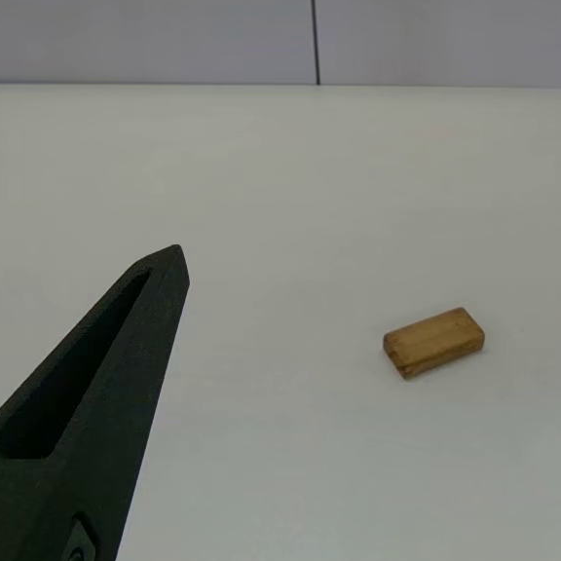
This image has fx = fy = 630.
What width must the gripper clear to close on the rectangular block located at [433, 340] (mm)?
33mm
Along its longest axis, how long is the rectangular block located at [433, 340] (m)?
0.063m
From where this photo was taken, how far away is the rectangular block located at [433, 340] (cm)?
40.2cm
